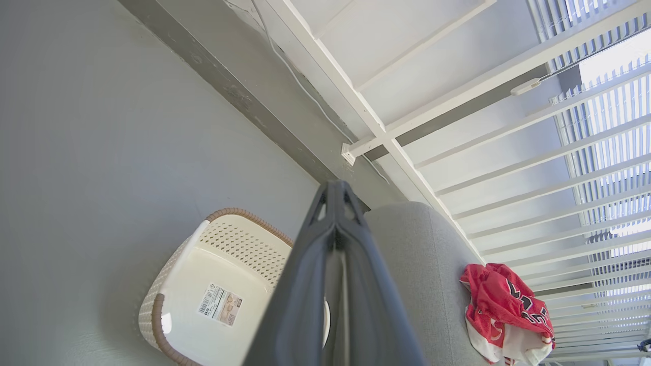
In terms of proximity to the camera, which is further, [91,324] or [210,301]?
[210,301]

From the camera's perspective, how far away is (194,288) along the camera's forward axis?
43.9 centimetres

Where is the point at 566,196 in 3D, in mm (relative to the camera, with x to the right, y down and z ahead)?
(1111, 100, 1093)

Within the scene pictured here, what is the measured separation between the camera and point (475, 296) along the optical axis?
518mm

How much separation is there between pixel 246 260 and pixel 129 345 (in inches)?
8.92

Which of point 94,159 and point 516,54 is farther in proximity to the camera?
point 516,54

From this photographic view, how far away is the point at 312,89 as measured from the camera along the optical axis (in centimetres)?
94.8

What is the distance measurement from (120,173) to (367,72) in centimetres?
65.5

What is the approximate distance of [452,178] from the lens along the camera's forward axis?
1.17 m

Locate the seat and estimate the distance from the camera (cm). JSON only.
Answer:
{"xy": [422, 265], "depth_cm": 56.5}

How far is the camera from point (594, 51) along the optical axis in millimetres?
684

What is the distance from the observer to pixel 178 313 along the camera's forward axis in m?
0.41

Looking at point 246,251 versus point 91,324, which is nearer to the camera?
point 91,324

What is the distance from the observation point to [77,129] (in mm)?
394

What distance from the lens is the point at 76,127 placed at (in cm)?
39.5

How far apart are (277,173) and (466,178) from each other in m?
0.89

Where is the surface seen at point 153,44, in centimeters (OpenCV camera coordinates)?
(-40.4, -30.6, 56.4)

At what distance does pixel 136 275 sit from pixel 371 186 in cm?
80.6
